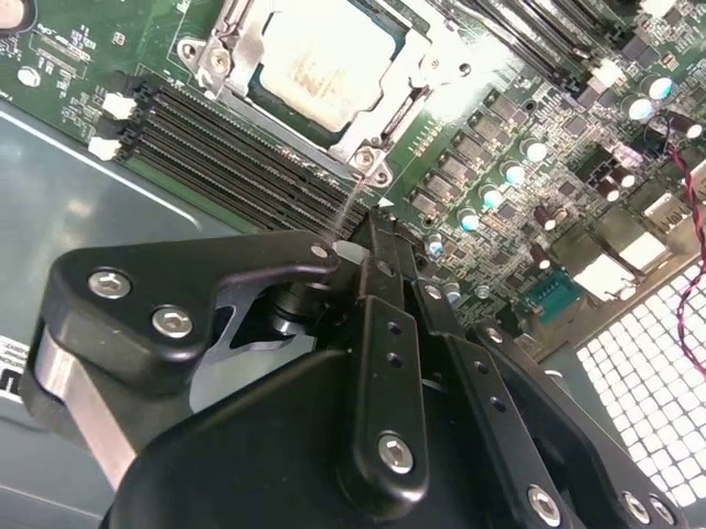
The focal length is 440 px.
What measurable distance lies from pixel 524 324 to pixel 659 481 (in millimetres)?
89

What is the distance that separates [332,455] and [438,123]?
15.3 cm

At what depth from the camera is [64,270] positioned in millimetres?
68

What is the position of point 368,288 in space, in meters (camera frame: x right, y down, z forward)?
(0.004, 0.006, 0.108)

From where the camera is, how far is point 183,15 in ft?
0.54

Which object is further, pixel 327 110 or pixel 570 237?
pixel 570 237

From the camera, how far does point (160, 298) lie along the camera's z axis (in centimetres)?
7.3

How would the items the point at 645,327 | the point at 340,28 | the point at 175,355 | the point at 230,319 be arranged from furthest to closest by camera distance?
the point at 645,327
the point at 340,28
the point at 230,319
the point at 175,355

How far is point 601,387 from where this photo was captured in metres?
0.18

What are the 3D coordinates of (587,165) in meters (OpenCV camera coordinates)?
(0.104, -0.043, 0.191)

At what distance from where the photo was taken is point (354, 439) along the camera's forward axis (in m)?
0.06

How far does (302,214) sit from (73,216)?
4.14 inches

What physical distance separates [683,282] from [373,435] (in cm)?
17.4

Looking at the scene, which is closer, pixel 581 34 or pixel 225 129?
pixel 581 34

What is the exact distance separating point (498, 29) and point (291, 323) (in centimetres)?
13.6

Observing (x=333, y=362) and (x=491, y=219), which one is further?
(x=491, y=219)

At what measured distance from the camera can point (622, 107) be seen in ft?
0.58

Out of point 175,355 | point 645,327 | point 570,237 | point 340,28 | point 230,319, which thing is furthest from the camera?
point 570,237

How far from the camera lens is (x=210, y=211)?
21.0 centimetres

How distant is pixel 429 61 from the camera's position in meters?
0.17

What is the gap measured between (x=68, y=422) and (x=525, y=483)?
76 millimetres

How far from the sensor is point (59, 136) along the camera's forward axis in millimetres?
190

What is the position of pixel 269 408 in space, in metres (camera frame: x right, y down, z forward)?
(-0.013, 0.023, 0.068)
